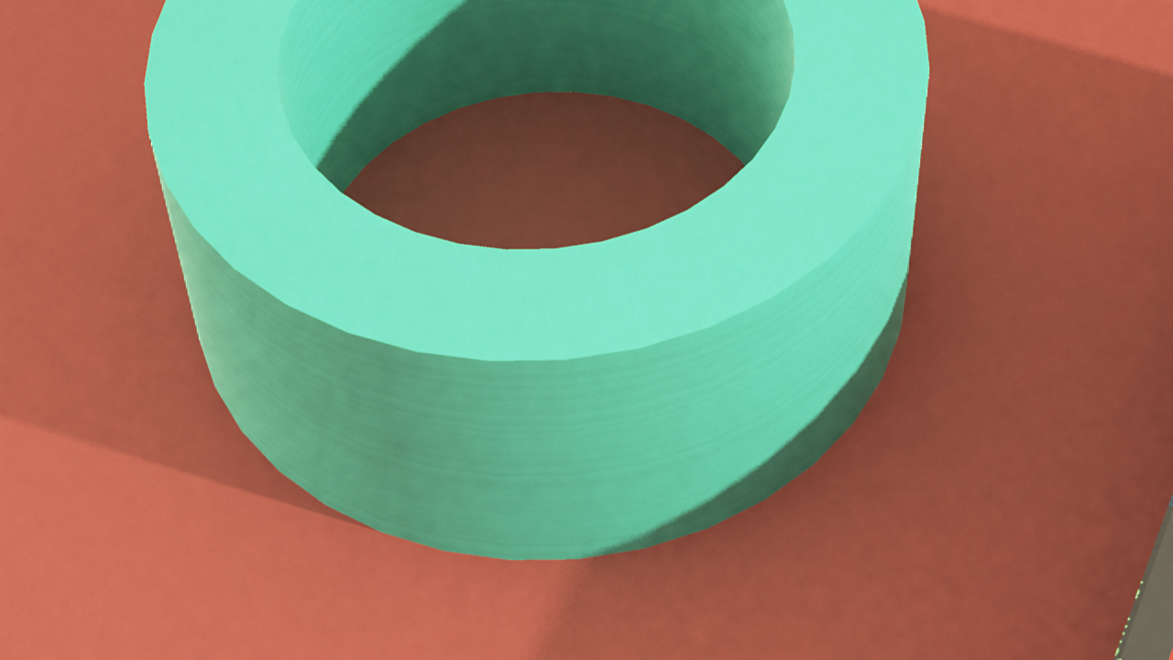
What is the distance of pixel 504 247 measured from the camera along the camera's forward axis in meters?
0.413

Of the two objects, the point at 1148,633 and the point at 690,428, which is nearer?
the point at 1148,633

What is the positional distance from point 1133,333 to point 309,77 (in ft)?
0.441

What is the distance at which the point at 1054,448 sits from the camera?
385 mm

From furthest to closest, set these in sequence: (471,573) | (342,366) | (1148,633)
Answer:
(471,573) → (342,366) → (1148,633)

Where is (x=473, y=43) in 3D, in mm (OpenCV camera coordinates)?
(-19, -47, 422)

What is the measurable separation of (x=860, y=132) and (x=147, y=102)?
10.3 cm

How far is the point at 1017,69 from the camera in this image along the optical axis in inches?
17.09

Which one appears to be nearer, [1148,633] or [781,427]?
[1148,633]

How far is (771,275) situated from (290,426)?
7.6 centimetres

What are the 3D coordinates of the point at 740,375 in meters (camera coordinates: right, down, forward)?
(0.021, 0.006, 0.353)

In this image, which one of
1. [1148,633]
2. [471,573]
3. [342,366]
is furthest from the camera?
[471,573]

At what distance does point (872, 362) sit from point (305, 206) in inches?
3.55

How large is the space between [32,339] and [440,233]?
0.067m

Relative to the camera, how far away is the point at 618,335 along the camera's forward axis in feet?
1.115

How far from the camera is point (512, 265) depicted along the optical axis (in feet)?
1.142

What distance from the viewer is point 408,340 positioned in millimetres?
340

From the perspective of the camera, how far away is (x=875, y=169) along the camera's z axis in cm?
35.7

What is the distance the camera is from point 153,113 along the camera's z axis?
1.207 feet

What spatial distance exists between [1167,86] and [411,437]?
0.154m

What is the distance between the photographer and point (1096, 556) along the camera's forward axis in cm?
37.2

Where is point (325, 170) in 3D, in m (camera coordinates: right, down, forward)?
(-0.042, -0.026, 0.411)
